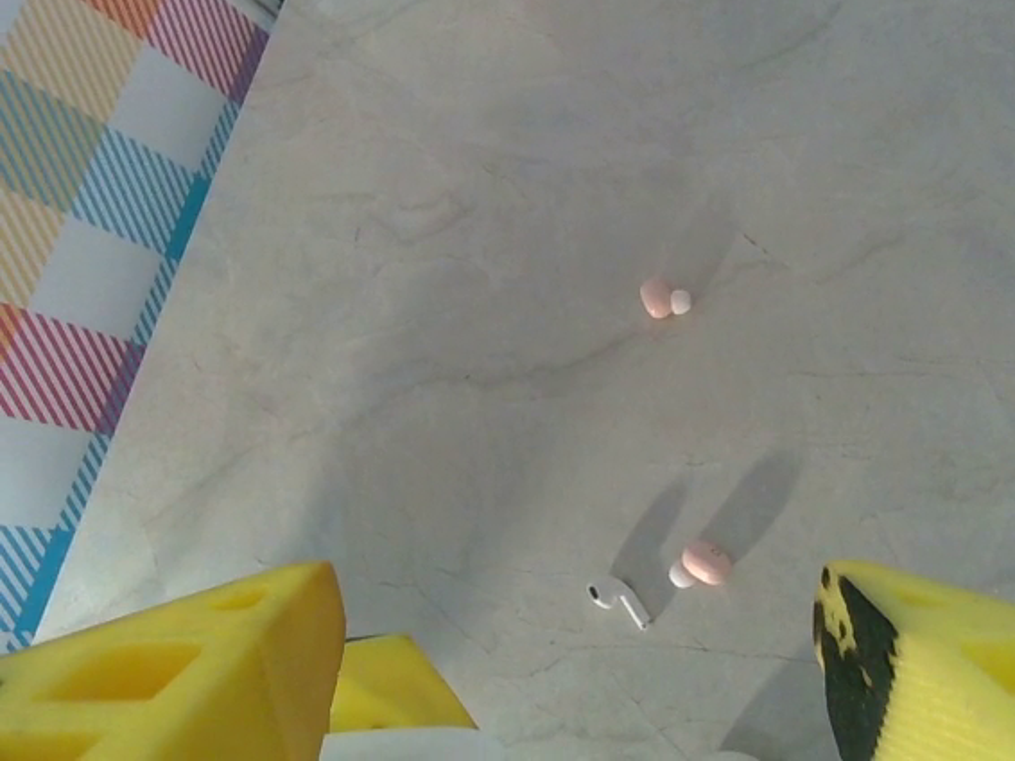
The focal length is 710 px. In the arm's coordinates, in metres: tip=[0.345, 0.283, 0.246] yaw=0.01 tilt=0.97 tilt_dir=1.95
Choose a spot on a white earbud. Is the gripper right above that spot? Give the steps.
White earbud: pixel (607, 591)
Going straight down, the gripper lands at: (850, 625)
Error right in the image ≈ -0.103 m
Error up in the image ≈ 0.016 m
Image right, in the arm's axes = (cos(yaw), sin(yaw)) = (cos(0.01), sin(0.01)) = (1.000, 0.010)
Image up, in the arm's axes = (-sin(yaw), cos(yaw)) = (-0.010, 1.000)
Move = error right * image right + error up * image up = -0.103 * (1.000, 0.010) + 0.016 * (-0.010, 1.000) = (-0.103, 0.015) m
Goal = tip + move = (0.345, 0.283) + (-0.103, 0.015) = (0.242, 0.298) m
Length of the move = sqrt((-0.103)^2 + 0.015^2) = 0.104 m
Lined up (within 0.02 m)? 0.104 >= 0.02, so no
